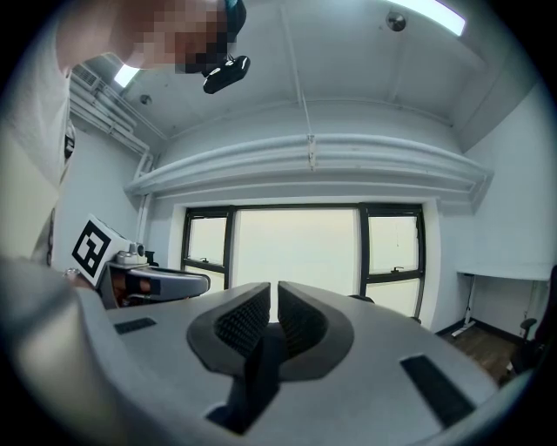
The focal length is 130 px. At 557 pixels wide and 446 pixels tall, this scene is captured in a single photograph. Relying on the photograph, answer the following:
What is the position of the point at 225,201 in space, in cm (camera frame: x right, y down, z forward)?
(-66.6, -24.3, 157.6)

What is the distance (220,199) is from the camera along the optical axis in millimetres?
1545

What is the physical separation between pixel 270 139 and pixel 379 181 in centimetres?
119.2

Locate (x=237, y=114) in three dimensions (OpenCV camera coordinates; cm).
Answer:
(-62.0, -158.0, 159.4)

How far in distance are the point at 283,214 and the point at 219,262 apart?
1126 mm

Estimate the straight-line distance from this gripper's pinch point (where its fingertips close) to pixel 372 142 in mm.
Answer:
1126

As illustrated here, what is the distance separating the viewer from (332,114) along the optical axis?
1.294 m

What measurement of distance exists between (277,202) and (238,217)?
0.610 m

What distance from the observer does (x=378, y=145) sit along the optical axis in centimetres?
75.7

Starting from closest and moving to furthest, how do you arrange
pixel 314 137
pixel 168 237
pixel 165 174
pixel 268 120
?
pixel 314 137 → pixel 165 174 → pixel 268 120 → pixel 168 237

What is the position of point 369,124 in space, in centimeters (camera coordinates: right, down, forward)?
(108.5, -116.2, 118.2)

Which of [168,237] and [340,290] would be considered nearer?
[340,290]

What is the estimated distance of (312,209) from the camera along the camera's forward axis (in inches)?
63.54

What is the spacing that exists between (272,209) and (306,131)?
1039 mm

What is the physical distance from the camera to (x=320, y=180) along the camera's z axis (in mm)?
1322

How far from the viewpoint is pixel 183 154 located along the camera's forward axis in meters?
1.677

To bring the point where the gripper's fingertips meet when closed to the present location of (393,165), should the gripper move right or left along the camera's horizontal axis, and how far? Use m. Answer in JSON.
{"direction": "right", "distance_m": 1.082}

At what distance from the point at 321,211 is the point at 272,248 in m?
0.767

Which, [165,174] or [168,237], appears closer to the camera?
[165,174]

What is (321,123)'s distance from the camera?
1.298m

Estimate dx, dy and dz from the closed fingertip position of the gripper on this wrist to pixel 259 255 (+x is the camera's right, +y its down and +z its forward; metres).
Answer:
(-0.239, 0.391, 1.537)

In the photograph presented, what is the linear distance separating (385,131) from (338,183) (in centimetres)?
93.4

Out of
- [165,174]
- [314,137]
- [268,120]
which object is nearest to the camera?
[314,137]

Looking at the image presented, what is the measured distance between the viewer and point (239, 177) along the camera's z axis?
58.97 inches

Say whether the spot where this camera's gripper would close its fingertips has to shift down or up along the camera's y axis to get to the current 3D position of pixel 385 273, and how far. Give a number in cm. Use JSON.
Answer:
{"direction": "down", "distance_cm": 56.2}

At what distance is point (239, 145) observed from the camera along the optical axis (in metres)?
0.946

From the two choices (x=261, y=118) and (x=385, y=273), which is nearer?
(x=385, y=273)
